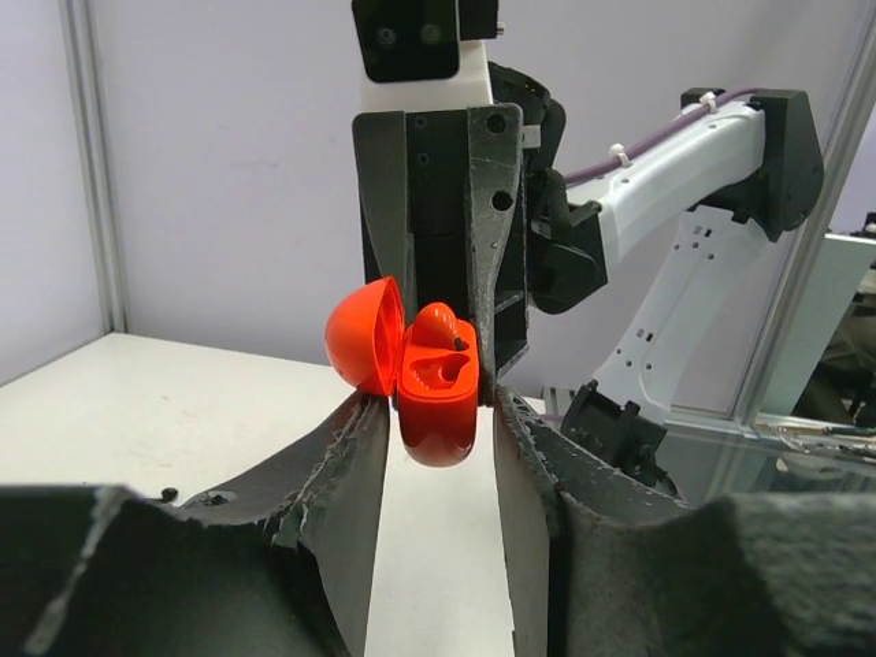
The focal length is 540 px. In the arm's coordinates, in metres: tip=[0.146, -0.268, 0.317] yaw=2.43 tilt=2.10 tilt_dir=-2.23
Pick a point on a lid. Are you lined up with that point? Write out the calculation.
Lid: at (366, 325)
Going straight down, the gripper lands at: (439, 398)
Offset right in the image ≈ -0.019 m
Offset up in the image ≈ -0.014 m (measured parallel to the ground, though from here the point appears above the landing spot)
Image right, in the arm's axes = (cos(yaw), sin(yaw)) = (cos(2.43), sin(2.43)) = (-0.757, 0.653)
Image up, in the arm's axes = (-sin(yaw), cos(yaw)) = (-0.653, -0.757)
Move = offset right · image right + offset up · image up = -0.019 · (-0.757, 0.653) + (-0.014) · (-0.653, -0.757) = (0.024, -0.002) m
Goal = tip + move = (0.146, -0.268) + (0.024, -0.002) = (0.170, -0.270) m
Distance to move = √(0.024² + (-0.002)²) = 0.024 m
Lined up (within 0.02 m)? 0.024 ≥ 0.02, so no
